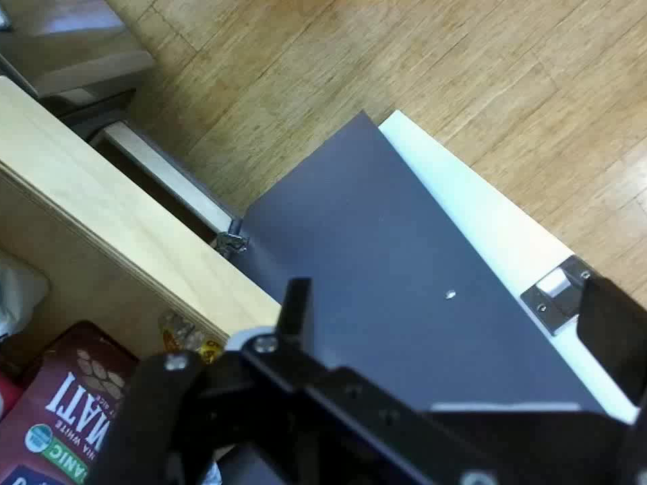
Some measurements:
- How far is the point at (321, 377) from the point at (179, 247)? I need it in centimetres.
- 33.4 cm
- hey which is further back, the point at (179, 247) or the point at (201, 74)
- the point at (201, 74)
- Between the point at (503, 372) and the point at (321, 377), what's closest to the camera?
- the point at (321, 377)
- Estimate the distance between the camera and the point at (482, 163). I need it in centimetres.
- 133.4 cm
- camera to the point at (318, 119) distance pls
I need it in centimetres.
- 126.3 cm
- Find the distance between the point at (420, 23) and the camera. I need it in centimetres.
- 118.3 cm
